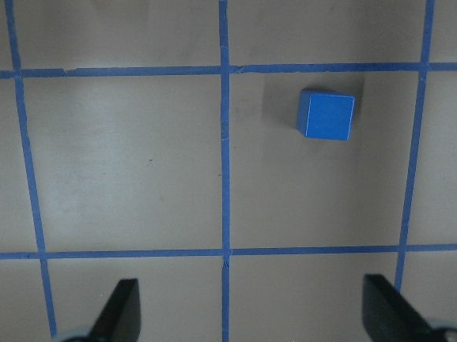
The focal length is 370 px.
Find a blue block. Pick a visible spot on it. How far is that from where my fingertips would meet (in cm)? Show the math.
Where the fingertips would meet: pixel (248, 284), depth ≈ 16.0 cm
Blue block: pixel (326, 112), depth ≈ 40.1 cm
Forward = object depth − fingertip depth = 40.1 − 16.0 = 24.1 cm
Right of the fingertips ≈ 10.2 cm
Down from the fingertips ≈ -10.1 cm
Total distance = √(forward² + right² + down²) = √(24.1² + 10.2² + (-10.1)²) = 28.1 cm
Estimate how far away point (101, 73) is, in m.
0.44
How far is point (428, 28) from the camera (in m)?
0.43
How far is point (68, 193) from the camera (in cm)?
47.2
